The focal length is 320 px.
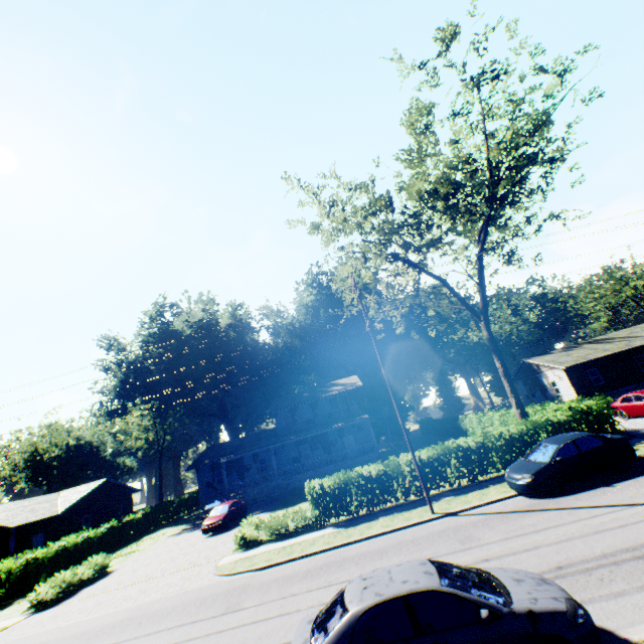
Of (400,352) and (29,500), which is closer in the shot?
(29,500)

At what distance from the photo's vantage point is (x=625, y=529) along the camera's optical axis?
845 cm

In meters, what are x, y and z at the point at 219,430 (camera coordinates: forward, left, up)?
(65.62, 20.82, -22.05)

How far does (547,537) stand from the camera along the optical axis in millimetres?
9188

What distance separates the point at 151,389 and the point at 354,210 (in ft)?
149

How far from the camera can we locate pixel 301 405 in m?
37.8

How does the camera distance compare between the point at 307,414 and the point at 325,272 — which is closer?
the point at 307,414

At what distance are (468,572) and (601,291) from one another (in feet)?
292

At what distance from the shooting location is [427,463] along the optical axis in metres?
17.2

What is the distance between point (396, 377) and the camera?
200ft

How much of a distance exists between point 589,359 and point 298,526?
1261 inches

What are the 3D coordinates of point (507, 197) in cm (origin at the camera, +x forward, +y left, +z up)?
(1978, -1141, 763)

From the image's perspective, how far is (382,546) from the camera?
1208 cm

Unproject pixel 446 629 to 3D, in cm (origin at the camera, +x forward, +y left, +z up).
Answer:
(494, -191, -471)

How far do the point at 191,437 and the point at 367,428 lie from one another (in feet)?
190

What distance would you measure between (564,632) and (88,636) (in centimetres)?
1540

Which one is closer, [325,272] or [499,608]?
[499,608]

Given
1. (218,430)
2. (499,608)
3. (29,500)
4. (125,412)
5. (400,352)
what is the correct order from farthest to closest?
(218,430) > (400,352) > (125,412) > (29,500) > (499,608)

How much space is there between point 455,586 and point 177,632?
31.6 ft

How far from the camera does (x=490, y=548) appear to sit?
374 inches

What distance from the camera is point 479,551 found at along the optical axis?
952 centimetres

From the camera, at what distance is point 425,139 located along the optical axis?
1822 centimetres

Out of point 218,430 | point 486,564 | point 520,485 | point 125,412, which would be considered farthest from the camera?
point 218,430
